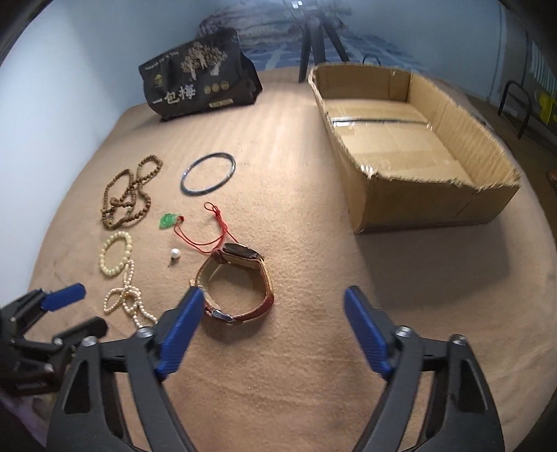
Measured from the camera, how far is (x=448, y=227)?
5.69 inches

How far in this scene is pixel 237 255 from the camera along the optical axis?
0.153 m

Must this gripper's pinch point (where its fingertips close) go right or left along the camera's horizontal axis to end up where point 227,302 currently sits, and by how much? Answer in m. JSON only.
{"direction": "left", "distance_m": 0.037}

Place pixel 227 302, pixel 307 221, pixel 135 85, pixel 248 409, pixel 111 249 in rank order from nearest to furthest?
pixel 248 409
pixel 227 302
pixel 307 221
pixel 111 249
pixel 135 85

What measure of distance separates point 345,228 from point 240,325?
4.39 inches

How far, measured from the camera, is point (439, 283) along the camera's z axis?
0.126m

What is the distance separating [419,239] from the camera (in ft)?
0.485

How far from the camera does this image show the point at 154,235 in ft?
0.671

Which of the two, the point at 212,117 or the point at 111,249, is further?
the point at 212,117

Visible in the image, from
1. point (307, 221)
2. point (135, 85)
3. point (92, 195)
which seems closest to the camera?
point (307, 221)

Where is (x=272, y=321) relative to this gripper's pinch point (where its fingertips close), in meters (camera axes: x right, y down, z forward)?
(-0.003, 0.027, 0.012)

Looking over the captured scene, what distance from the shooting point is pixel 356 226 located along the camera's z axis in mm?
153

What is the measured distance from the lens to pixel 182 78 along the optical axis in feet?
0.980

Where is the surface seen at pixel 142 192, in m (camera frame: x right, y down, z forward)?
(-0.175, -0.051, 0.244)

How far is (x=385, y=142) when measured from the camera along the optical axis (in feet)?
0.681

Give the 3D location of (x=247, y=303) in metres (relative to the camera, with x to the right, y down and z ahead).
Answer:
(-0.020, 0.054, 0.152)

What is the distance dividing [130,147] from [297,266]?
1.388 ft

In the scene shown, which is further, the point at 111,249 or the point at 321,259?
the point at 111,249

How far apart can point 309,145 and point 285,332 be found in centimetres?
19.6

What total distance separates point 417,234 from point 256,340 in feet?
0.497

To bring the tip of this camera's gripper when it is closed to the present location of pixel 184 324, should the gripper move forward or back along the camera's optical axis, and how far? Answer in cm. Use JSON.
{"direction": "back", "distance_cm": 4.8}

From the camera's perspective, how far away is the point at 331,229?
170 millimetres

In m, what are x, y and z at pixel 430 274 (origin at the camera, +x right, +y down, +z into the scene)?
(0.121, 0.034, 0.132)

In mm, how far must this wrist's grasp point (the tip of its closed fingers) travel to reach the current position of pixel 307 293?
30

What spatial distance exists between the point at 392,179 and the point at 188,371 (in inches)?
7.48

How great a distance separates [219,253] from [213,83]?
1.030 feet

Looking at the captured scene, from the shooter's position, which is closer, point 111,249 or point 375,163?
point 375,163
